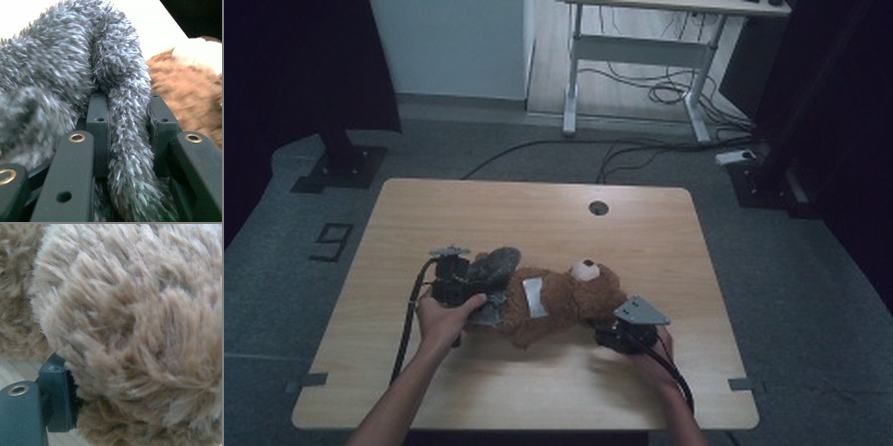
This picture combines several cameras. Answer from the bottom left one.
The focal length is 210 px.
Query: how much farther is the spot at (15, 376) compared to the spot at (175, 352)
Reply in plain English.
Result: 8.3 cm.
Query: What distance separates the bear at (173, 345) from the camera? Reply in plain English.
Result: Estimated at 6.2 cm.
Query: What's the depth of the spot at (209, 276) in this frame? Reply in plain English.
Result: Somewhere near 6.5 cm.
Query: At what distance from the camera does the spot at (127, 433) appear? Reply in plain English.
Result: Roughly 7.1 cm from the viewpoint.
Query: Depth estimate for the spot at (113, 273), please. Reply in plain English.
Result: That's 7.0 cm.
